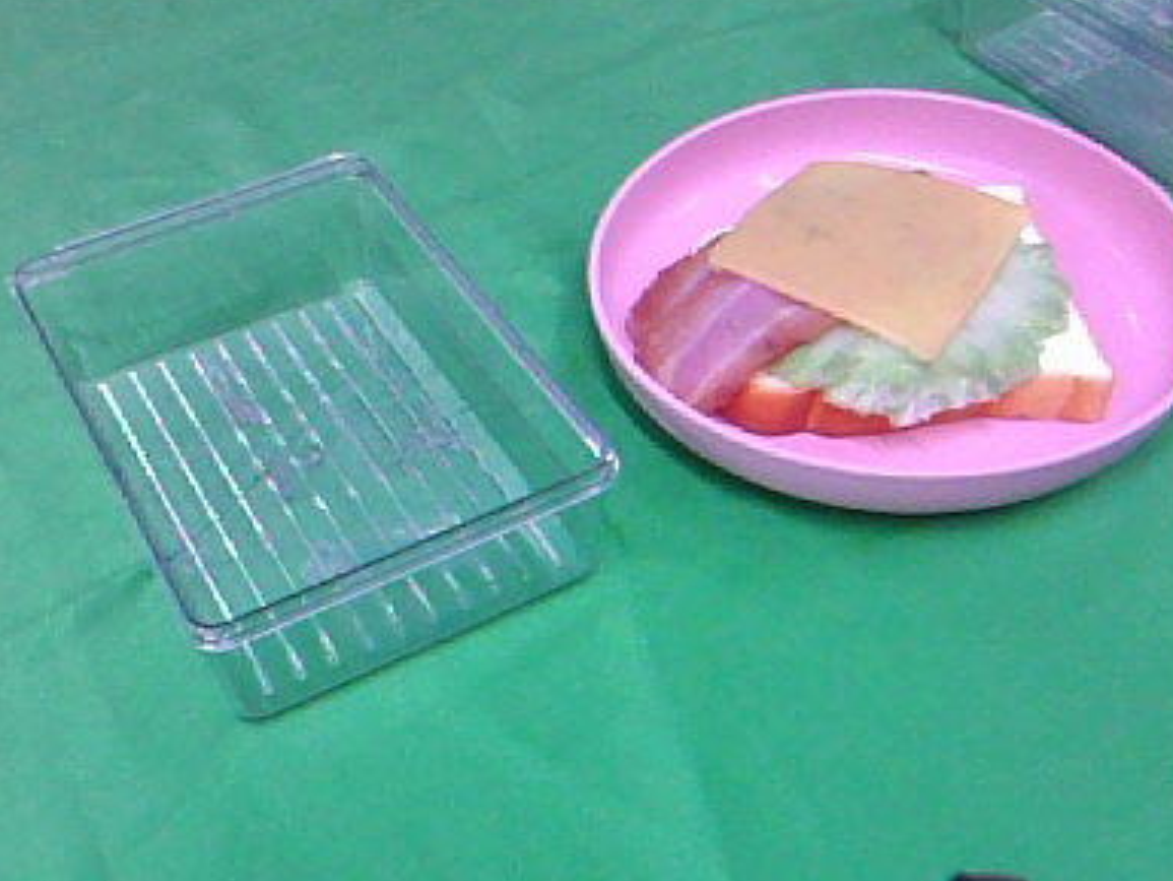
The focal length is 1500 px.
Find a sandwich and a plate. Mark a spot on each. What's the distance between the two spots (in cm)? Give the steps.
Sandwich: at (882, 297), depth ≈ 50.3 cm
Plate: at (1141, 266), depth ≈ 53.3 cm
Gap across the image ≈ 9.9 cm
Depth gap = 53.3 - 50.3 = 3.0 cm
Distance = √(gap across the image² + depth gap²) = √(9.9² + 3.0²) = 10.3 cm
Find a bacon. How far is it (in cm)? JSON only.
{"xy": [705, 327], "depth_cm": 50.4}
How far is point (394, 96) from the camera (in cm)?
66.0
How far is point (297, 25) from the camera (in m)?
0.703
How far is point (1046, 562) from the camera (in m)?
0.467
